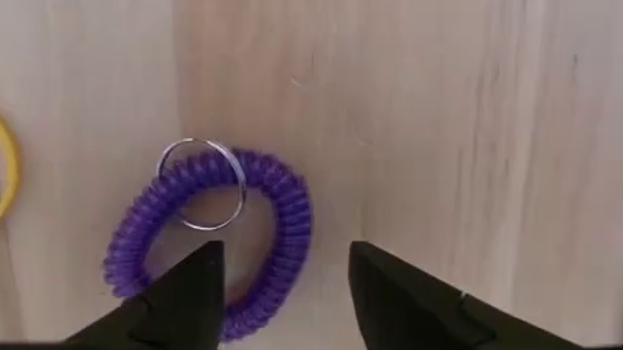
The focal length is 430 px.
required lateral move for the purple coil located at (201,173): left
